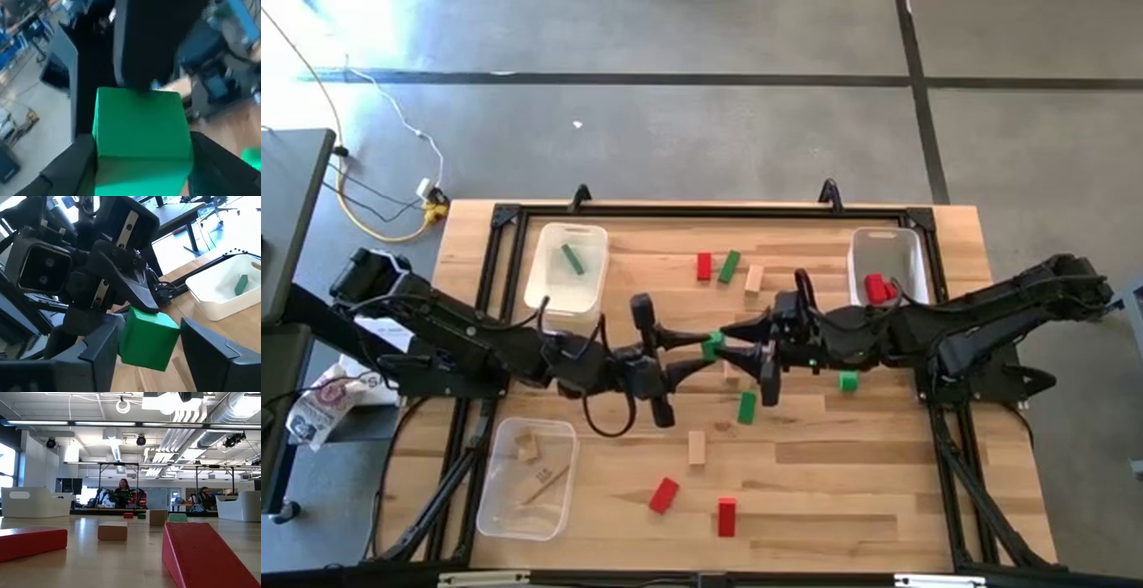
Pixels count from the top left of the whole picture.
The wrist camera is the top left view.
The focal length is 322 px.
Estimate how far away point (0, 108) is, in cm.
468.3
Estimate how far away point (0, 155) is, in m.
3.343
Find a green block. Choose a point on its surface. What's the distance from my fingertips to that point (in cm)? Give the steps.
Where the fingertips would meet: pixel (141, 150), depth ≈ 11.0 cm
Green block: pixel (138, 128), depth ≈ 9.6 cm
Forward = object depth - fingertip depth = 9.6 - 11.0 = -1.4 cm
Right of the fingertips ≈ -0.2 cm
Down from the fingertips ≈ -0.9 cm
Straight-line distance = √(forward² + right² + down²) = √((-1.4)² + (-0.2)² + (-0.9)²) = 1.7 cm
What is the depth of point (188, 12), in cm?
11.8
